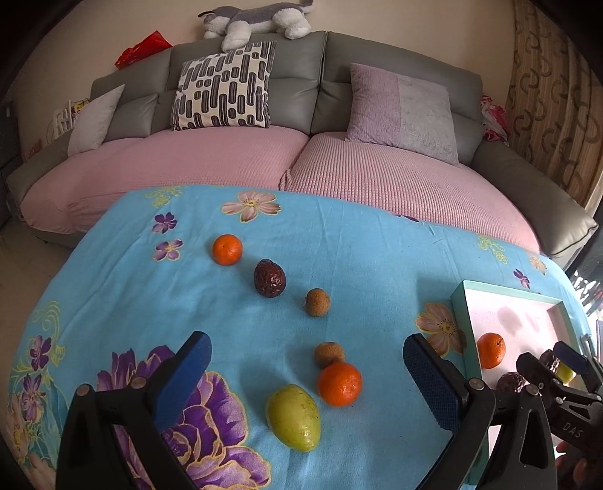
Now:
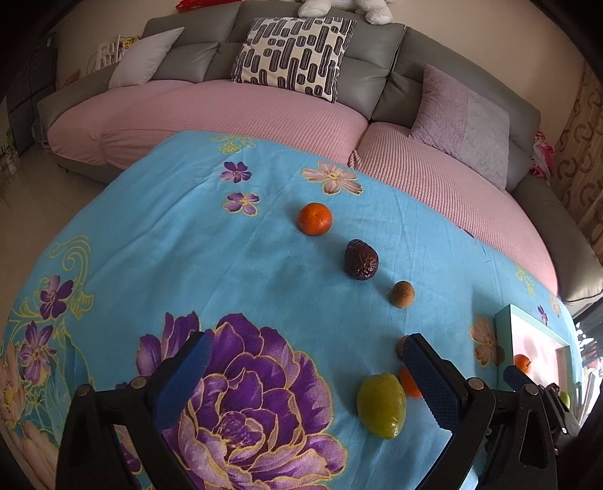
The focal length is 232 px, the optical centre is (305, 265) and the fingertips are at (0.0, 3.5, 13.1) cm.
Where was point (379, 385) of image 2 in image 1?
[276, 398]
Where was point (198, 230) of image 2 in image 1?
[134, 282]
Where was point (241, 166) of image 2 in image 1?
[168, 216]
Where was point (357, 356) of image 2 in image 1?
[269, 371]
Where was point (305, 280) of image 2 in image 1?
[219, 308]
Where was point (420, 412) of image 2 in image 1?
[353, 423]
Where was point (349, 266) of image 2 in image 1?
[257, 286]
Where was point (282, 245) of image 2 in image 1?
[199, 281]
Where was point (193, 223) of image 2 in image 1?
[132, 276]
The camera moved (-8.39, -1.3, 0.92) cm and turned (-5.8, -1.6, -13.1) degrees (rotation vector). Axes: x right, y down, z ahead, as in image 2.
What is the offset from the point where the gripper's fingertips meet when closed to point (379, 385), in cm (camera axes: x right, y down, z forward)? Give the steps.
In image 1: (276, 398)
Lens distortion: too large to triangulate
Estimated depth ~ 13.9 cm
Right of the camera ~ 5.1 cm
Down from the camera ~ 8.2 cm
Offset = (right, down, depth) - fingertips = (5.1, 8.2, 13.9) - (0.0, 3.5, 13.1) = (5.1, 4.7, 0.8) cm
Between the fingers? no
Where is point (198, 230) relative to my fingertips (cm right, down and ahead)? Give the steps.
In image 1: (134, 282)
Lens distortion: too large to triangulate
Estimated depth ~ 20.9 cm
Right of the camera ~ -10.6 cm
Down from the camera ~ -3.5 cm
Offset = (right, down, depth) - fingertips = (-10.6, -3.5, 20.9) - (0.0, 3.5, 13.1) = (-10.6, -7.0, 7.8) cm
Between the fingers? no
